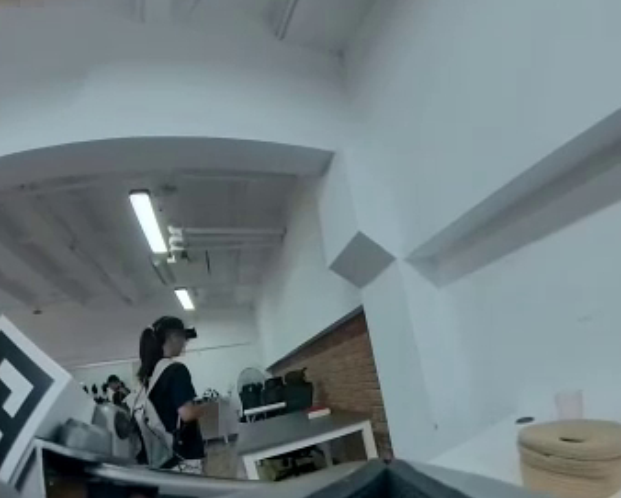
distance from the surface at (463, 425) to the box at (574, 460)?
32.0 inches

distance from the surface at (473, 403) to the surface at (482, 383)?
4.6 inches

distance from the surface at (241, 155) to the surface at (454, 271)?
45.4 inches

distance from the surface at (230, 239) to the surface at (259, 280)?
82.9 inches

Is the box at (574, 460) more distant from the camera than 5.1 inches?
yes

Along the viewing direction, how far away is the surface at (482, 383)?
33.3 inches

